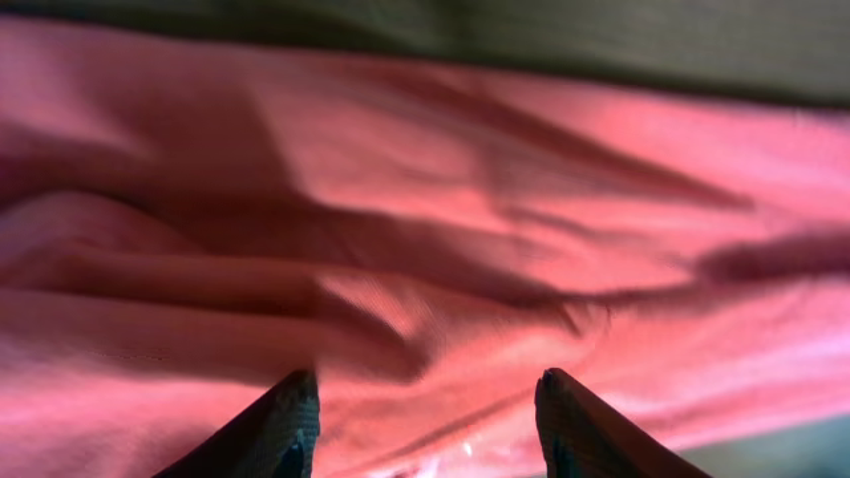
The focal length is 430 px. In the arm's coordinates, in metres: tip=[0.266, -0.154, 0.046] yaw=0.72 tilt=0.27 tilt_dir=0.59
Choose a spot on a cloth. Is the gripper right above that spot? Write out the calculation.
Cloth: pixel (426, 230)
Spot straight below the gripper: (397, 310)
Offset right in the image ≈ 0.013 m
Offset up in the image ≈ 0.014 m
Image right, in the arm's axes = (cos(yaw), sin(yaw)) = (cos(0.72), sin(0.72)) = (0.752, 0.659)
Image up, in the arm's axes = (-sin(yaw), cos(yaw)) = (-0.659, 0.752)
Move = offset right * image right + offset up * image up = 0.013 * (0.752, 0.659) + 0.014 * (-0.659, 0.752) = (0.001, 0.019) m
Target = tip + move = (0.266, -0.154) + (0.001, 0.019) = (0.267, -0.135) m
Distance to move = sqrt(0.001^2 + 0.019^2) = 0.019 m
Lined up (within 0.02 m)? 0.019 < 0.02, so yes
